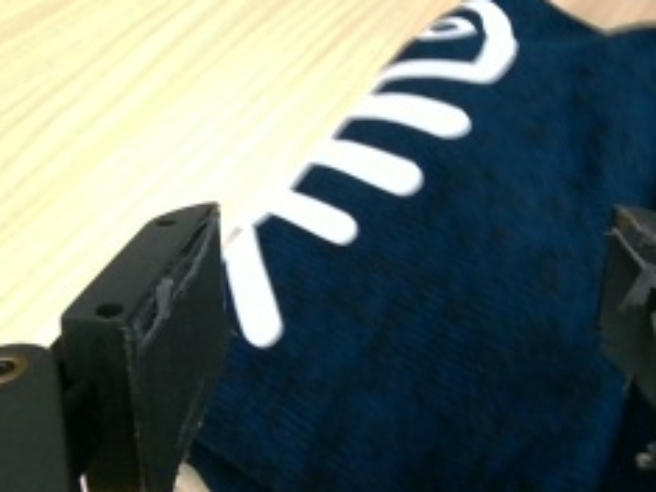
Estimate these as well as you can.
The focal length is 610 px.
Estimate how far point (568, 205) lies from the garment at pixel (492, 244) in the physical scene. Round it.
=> I get 0.02 m.
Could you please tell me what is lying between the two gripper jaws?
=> It is a dark blue piece of fabric with a white printed design.
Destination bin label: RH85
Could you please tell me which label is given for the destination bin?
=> The destination bin label is RH85.
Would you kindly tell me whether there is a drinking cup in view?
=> No, there is no drinking cup in view.
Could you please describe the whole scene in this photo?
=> A dark blue piece of fabric with a bold white printed design lies on a pale surface with a wood grain. Black gripper jaws are visible at the left and right sides of the picture.
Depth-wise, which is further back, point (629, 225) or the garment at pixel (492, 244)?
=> The garment at pixel (492, 244) sits farther back.
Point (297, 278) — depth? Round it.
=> Looks like 0.15 m.
